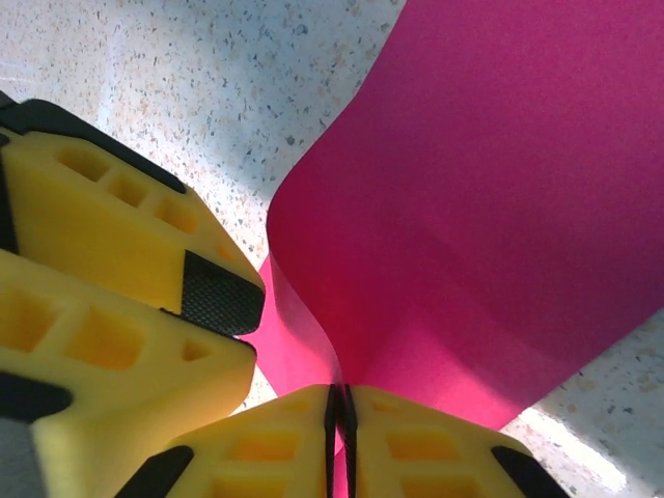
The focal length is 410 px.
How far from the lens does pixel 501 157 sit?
100 millimetres

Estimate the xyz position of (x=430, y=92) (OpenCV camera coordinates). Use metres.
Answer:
(0.026, -0.044, 0.110)

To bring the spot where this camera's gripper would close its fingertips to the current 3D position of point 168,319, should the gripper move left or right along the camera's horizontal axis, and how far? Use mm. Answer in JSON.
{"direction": "left", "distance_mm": 32}

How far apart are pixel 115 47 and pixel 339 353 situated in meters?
0.211

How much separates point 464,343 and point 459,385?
12mm

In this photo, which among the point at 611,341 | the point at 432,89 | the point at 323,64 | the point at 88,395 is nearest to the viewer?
the point at 88,395

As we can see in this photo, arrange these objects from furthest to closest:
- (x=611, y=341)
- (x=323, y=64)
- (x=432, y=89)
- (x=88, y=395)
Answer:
(x=323, y=64) → (x=432, y=89) → (x=611, y=341) → (x=88, y=395)

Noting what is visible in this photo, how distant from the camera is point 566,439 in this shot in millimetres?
97

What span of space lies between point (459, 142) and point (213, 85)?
11.4 centimetres

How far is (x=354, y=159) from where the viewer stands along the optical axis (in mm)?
127

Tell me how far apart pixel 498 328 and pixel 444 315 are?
15 millimetres

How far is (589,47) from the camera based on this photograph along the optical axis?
8.6 centimetres

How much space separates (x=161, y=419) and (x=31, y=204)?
0.054 meters

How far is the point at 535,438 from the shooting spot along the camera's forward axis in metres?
0.102

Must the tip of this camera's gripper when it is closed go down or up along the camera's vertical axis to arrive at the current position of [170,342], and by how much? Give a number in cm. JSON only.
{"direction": "up", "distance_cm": 1.9}

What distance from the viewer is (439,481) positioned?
5.6cm

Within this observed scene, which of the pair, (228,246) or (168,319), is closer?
(168,319)

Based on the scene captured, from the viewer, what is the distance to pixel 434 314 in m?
0.115

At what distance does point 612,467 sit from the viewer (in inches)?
3.62

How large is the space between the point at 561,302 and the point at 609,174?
30 millimetres

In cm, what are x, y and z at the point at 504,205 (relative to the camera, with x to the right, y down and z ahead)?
(4.2, -1.2, 10.0)

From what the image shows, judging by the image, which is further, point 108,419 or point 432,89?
point 432,89

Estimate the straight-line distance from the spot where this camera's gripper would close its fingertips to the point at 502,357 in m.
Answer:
0.044

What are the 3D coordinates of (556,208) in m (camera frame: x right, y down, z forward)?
(0.052, -0.010, 0.093)

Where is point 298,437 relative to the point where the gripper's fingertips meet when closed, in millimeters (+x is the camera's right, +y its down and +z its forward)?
(-7, -5, -27)

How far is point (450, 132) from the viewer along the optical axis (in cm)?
10.7
